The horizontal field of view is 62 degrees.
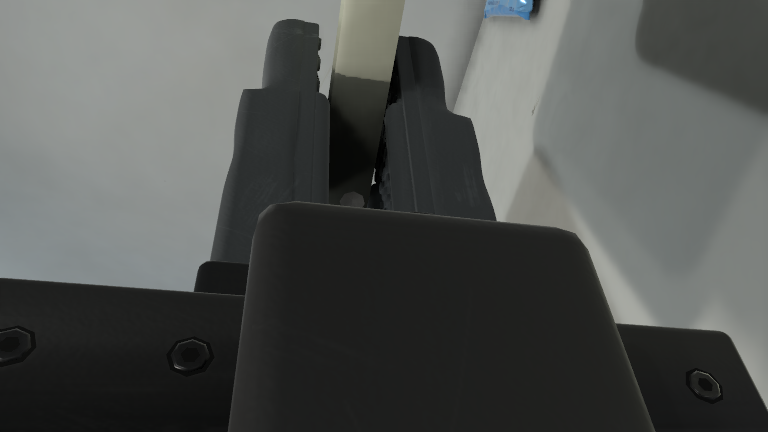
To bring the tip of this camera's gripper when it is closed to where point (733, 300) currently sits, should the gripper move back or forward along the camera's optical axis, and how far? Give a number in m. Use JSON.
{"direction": "forward", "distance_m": 0.194}

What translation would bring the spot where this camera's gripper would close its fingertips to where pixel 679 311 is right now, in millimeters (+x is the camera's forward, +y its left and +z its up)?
(239, -191, -92)

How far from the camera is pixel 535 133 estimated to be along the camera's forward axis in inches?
25.45

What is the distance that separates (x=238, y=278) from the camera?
86 mm

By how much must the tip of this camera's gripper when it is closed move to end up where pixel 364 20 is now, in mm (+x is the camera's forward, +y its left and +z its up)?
(-33, -5, 4)

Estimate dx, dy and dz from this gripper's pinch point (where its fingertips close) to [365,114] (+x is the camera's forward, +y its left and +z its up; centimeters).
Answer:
(-2.4, -0.5, -1.2)

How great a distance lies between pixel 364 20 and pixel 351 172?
3.2 centimetres

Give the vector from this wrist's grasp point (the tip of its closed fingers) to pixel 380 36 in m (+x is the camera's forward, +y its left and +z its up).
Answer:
(-0.032, -0.008, 0.001)

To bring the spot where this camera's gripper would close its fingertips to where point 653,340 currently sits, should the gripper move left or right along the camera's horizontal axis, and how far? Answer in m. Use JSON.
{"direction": "right", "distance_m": 0.043}

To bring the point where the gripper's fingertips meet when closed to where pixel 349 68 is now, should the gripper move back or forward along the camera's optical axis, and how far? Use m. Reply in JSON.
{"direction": "back", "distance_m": 0.029}

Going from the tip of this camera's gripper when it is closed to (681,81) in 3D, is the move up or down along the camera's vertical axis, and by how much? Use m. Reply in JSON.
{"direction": "up", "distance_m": 0.054}

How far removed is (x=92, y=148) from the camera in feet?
3.271

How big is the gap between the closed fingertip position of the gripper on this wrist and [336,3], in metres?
0.736

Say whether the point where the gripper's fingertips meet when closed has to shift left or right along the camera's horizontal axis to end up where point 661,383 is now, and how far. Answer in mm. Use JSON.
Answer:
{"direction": "right", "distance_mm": 42}

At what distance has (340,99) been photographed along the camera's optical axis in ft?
0.424

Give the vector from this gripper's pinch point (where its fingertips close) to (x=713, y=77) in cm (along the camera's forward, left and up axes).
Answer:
(22.9, -20.7, 5.0)

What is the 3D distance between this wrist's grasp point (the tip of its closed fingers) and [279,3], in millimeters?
741

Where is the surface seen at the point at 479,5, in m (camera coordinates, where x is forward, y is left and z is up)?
(0.857, -0.128, 0.283)
